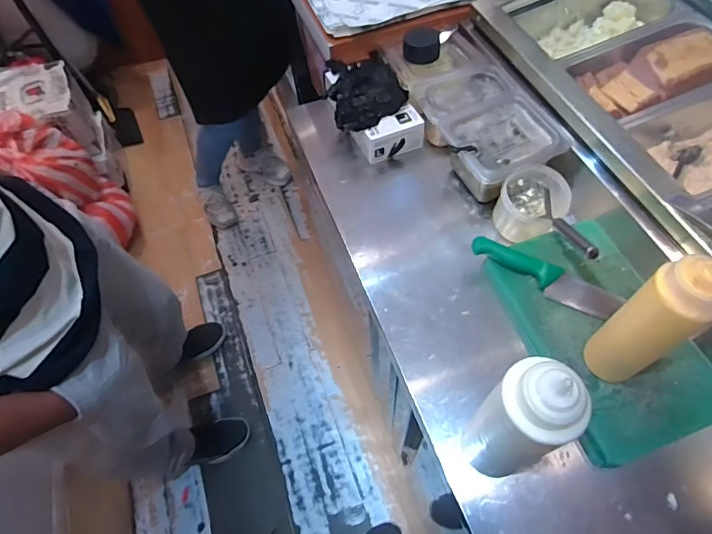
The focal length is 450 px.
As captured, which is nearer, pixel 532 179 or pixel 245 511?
pixel 532 179

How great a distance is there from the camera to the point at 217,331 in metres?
1.589

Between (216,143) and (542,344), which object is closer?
(542,344)

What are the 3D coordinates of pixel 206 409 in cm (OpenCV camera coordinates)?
(-47.3, 45.3, 143.3)

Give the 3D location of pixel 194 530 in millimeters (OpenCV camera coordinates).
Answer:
(-451, 735, 1263)

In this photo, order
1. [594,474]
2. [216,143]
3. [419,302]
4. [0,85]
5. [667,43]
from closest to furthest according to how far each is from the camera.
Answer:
[594,474]
[419,302]
[667,43]
[216,143]
[0,85]

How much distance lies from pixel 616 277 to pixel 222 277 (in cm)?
136.0

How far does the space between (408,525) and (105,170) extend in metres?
1.630

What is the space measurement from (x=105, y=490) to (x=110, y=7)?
76.22 inches

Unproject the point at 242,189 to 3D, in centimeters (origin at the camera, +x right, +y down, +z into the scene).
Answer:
(-48.4, -32.9, 192.6)

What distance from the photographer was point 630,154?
0.637m

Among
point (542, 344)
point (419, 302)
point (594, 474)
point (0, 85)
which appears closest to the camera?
point (594, 474)

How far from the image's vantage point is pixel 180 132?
2.144 m

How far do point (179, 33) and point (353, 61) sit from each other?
0.650 meters

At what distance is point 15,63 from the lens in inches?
69.32

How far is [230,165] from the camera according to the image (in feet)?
6.604

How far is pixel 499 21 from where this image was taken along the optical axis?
2.718ft

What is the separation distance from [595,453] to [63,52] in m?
2.225

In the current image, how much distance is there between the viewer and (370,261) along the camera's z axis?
2.417ft

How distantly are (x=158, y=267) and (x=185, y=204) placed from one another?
1.028 feet

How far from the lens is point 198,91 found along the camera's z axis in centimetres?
136.5

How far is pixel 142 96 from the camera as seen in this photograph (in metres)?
2.280

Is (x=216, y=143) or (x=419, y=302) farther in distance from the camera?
(x=216, y=143)
